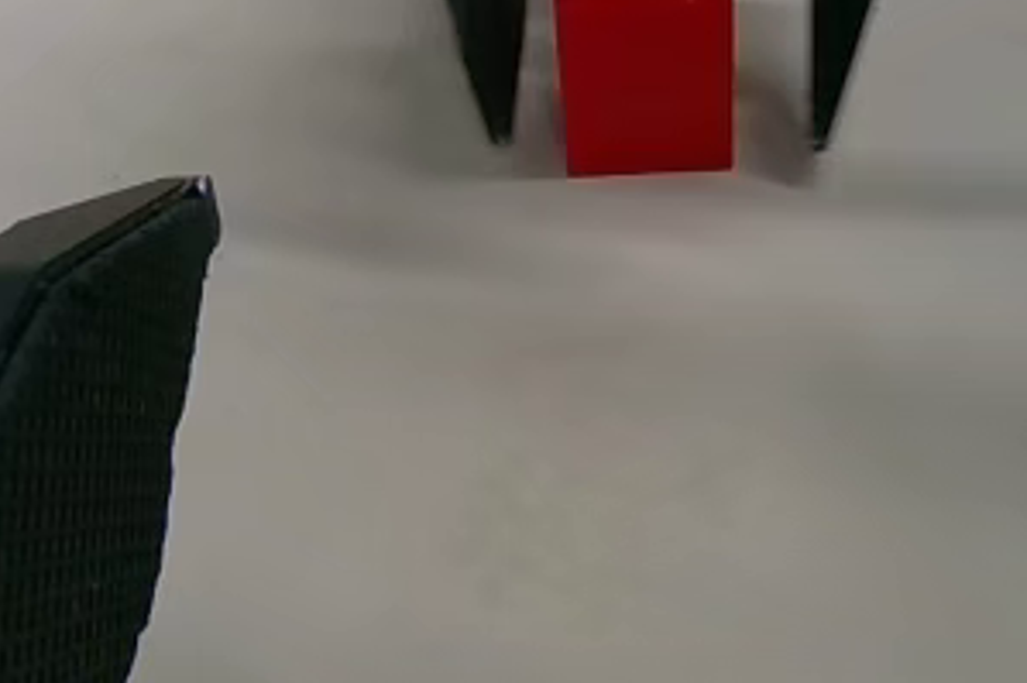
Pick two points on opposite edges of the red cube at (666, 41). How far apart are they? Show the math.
Physical size ≈ 3.1 cm
Opposite edges: (554, 41), (733, 41)
Size in the image = 733 − 554 = 179 px
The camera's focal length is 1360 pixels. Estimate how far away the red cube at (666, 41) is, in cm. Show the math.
Distance from the camera = focal length × physical size / size in the image = 1360 × 3.1 / 179 = 23.6 cm
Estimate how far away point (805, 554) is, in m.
0.19
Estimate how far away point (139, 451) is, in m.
0.08
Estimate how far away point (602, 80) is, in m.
0.24
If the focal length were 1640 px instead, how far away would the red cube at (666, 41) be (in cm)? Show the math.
Distance from the camera = focal length × physical size / size in the image = 1640 × 3.1 / 179 = 28.4 cm
